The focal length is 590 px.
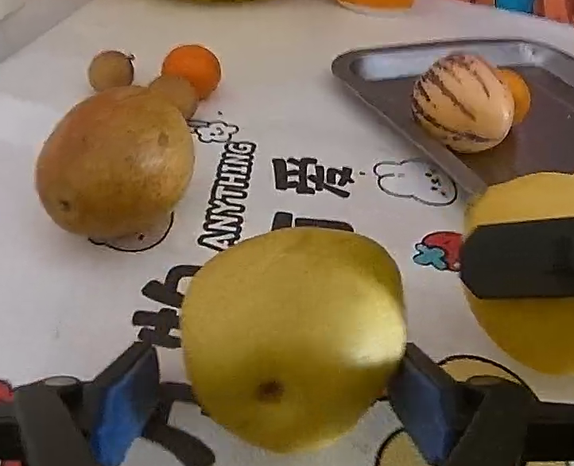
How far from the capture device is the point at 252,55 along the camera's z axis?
0.383 meters

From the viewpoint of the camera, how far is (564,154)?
1.009 ft

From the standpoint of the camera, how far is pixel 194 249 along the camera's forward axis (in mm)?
217

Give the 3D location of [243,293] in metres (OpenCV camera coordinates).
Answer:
(-0.009, 0.013, 0.126)

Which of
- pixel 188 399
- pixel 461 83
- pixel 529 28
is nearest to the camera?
pixel 188 399

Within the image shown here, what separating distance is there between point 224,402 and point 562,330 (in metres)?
0.086

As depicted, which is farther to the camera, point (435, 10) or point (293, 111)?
point (435, 10)

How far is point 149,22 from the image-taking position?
0.418m

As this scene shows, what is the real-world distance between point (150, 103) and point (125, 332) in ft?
0.268

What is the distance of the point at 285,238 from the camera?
13.7 cm

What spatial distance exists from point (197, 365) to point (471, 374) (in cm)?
9.8

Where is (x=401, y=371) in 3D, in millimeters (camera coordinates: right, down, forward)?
(25, 31, 126)

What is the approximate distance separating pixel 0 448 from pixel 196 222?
15.1 cm

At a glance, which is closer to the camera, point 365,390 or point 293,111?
point 365,390

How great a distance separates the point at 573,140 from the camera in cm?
32.1

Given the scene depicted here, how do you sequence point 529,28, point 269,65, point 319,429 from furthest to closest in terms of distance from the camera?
point 529,28
point 269,65
point 319,429

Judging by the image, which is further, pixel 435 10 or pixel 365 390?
pixel 435 10

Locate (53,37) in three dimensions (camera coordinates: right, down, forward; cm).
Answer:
(-16.5, -13.7, 37.7)

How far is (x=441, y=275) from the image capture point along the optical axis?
21.9 cm

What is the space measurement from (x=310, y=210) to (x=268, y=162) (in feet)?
0.132

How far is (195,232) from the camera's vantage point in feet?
0.740

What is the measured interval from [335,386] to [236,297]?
0.028 meters

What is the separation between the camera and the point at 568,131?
33.0 cm
